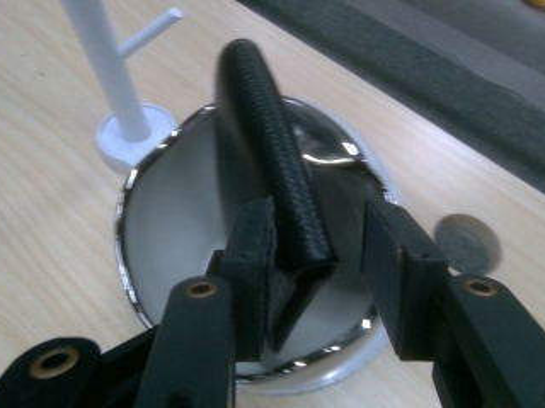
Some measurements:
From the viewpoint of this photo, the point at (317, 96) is 33cm away.
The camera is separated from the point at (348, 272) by 15cm.
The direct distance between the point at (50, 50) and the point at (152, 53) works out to 9cm.
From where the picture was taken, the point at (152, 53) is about 35cm away.
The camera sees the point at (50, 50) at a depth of 35cm.
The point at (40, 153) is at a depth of 29cm.
